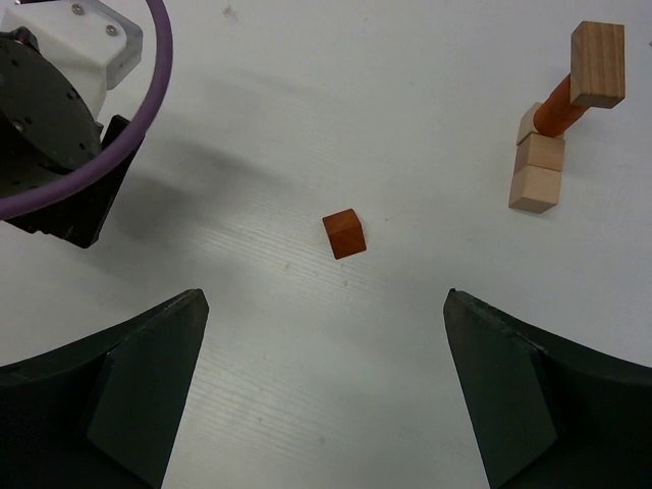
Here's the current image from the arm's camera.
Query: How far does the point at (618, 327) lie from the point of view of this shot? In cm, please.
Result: 33.6 centimeters
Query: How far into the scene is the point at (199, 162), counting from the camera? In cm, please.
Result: 37.8 centimeters
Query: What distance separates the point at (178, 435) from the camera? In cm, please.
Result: 33.0 centimeters
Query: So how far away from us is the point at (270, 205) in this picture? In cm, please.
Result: 36.8 centimeters
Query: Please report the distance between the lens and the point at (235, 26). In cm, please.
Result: 40.8 centimeters
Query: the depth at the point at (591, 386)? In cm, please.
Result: 6.5 centimeters
